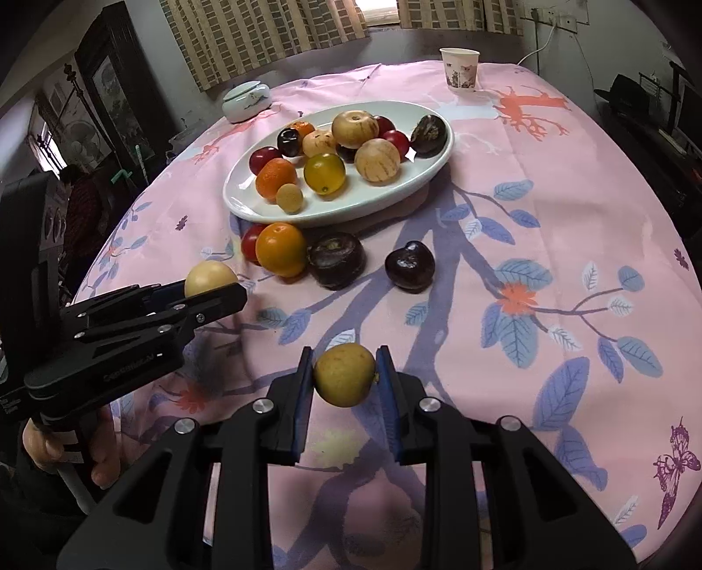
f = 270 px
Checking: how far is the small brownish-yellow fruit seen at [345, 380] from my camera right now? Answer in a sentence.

The camera is 102 mm from the small brownish-yellow fruit seen at [345, 380].

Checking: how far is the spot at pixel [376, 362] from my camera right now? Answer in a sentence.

The camera is 110 mm from the spot at pixel [376, 362].

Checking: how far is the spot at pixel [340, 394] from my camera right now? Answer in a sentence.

The camera is 102 mm from the spot at pixel [340, 394].

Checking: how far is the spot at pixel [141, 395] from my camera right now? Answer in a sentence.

The camera is 159 mm from the spot at pixel [141, 395].

